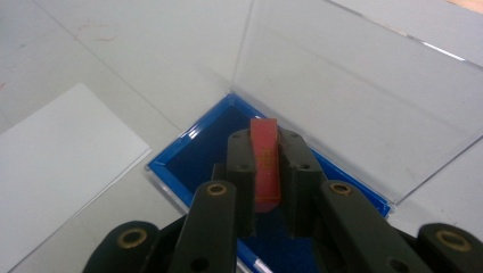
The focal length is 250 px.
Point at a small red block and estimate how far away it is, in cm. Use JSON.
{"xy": [264, 163], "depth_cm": 9.4}
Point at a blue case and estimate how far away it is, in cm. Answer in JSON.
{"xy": [196, 156], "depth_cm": 16.7}
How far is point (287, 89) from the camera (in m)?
0.213
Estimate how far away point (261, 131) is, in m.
0.104
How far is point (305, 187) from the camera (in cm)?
7.5
